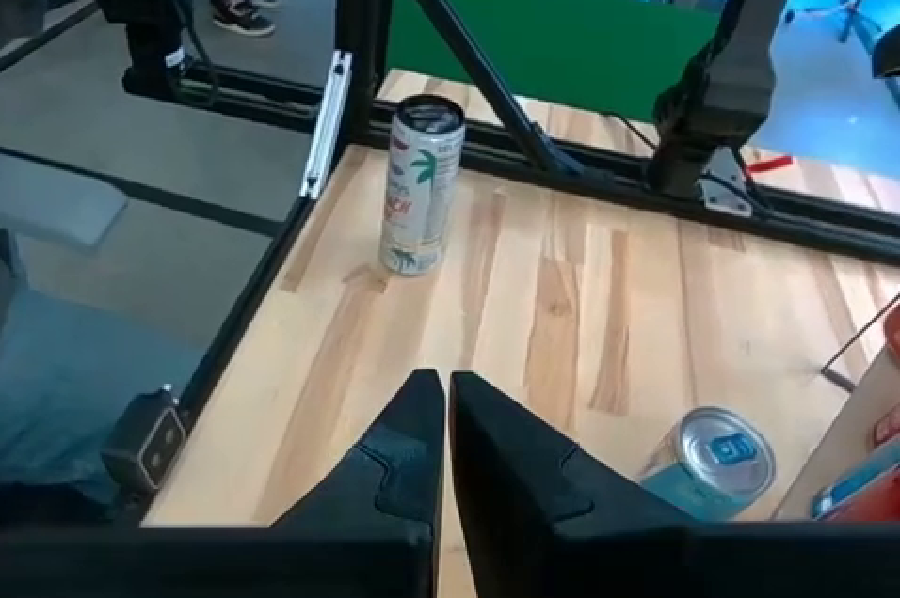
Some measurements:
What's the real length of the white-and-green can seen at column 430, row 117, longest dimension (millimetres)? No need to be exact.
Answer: 155 millimeters
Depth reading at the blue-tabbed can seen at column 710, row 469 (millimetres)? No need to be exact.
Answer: 314 millimeters
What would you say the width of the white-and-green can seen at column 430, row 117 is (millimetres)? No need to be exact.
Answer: 57 millimeters
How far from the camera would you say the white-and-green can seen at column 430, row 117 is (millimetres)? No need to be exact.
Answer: 472 millimeters
